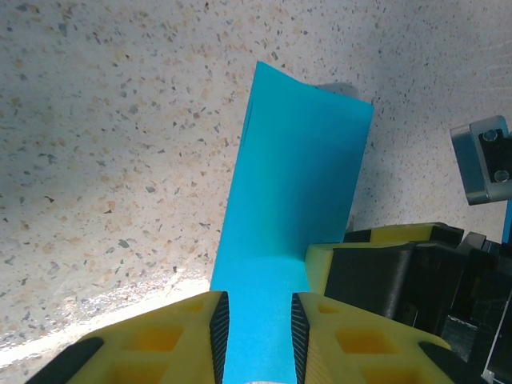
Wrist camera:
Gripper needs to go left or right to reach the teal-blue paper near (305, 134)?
Right
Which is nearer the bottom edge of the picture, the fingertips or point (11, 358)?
Point (11, 358)
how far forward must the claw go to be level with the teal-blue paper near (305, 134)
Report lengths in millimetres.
121 millimetres
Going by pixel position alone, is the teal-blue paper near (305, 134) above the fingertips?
Yes
